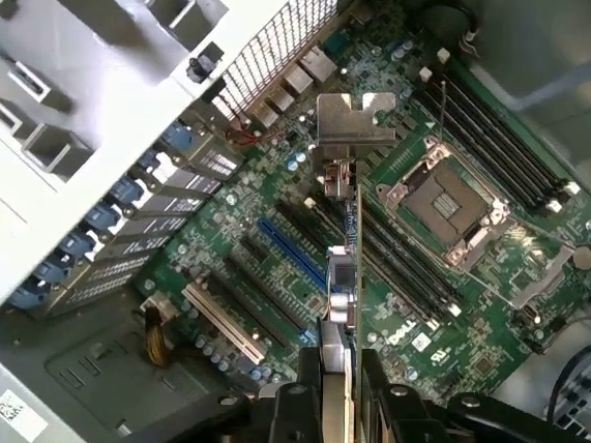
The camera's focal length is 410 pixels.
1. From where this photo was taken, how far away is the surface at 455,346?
about 0.333 meters
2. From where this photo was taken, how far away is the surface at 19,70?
about 0.337 meters
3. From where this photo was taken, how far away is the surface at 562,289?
about 0.328 meters
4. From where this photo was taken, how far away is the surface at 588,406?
about 0.259 meters
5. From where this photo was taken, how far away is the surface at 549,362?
about 0.337 meters
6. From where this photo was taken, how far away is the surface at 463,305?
about 0.332 meters
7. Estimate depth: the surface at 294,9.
about 0.211 meters
